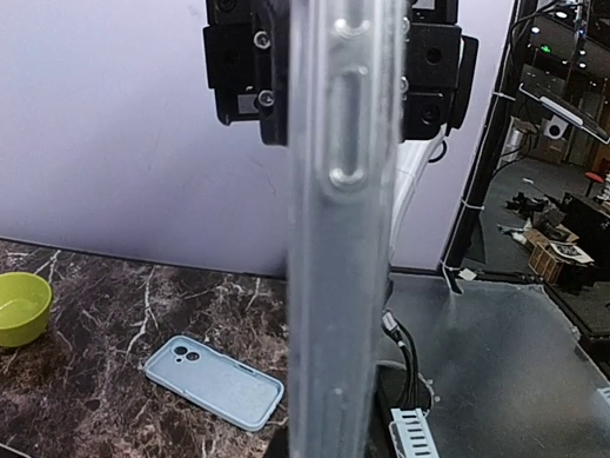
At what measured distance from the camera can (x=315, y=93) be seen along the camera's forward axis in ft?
0.130

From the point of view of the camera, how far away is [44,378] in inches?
14.28

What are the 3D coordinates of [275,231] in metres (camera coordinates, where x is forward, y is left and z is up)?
(0.682, 0.050, -0.004)

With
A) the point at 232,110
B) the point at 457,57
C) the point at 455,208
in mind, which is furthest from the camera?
the point at 455,208

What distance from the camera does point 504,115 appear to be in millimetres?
603

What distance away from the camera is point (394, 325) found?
54.5 centimetres

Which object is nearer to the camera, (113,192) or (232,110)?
(232,110)

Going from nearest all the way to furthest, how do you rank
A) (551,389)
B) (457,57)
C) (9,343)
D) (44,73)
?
(457,57), (9,343), (551,389), (44,73)

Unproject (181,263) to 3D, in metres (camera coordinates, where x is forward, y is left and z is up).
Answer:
(0.698, 0.220, -0.061)

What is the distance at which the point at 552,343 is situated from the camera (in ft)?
1.948

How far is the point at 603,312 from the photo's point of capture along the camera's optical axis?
2.322 m

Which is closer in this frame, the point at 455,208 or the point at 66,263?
the point at 66,263

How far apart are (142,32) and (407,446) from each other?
2.149ft

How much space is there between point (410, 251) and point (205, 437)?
0.514 metres

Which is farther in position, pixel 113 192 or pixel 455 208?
pixel 455 208

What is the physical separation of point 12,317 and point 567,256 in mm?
3169

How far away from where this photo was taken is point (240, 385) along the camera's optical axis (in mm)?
424

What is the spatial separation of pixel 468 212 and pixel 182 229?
0.505 meters

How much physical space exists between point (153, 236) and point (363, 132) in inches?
27.09

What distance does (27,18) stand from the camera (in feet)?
1.617

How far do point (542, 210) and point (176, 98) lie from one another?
12.500ft

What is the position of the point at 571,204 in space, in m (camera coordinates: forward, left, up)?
(3.067, -2.385, 0.222)

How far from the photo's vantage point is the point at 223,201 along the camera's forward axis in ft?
2.152
